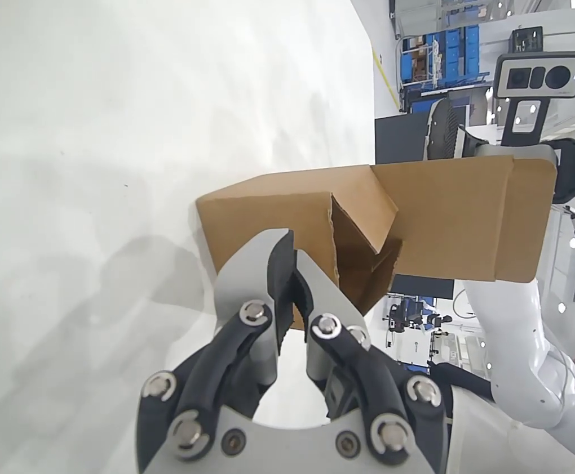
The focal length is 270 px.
**whats closer to the camera point [270, 340] or the carton near [445, 218]**
Comparing how far point [270, 340] and the carton near [445, 218] are from the camera, the nearer is point [270, 340].

**Can you tell how far point [265, 30] is from the camera? No need to be exact.**
The distance between the lens and point [265, 30] is 22 centimeters.

**Do you think point [422, 401] or point [23, 346] is closer to the camera?**
Out of point [422, 401] and point [23, 346], closest to the camera is point [422, 401].

**Report the depth value at point [522, 276]. No need to be exact.**
From the look of it, point [522, 276] is 16 centimeters from the camera.

**I'd like the distance from the camera to point [91, 199]. No need to be exact.**
Point [91, 199] sits 11 centimeters from the camera.

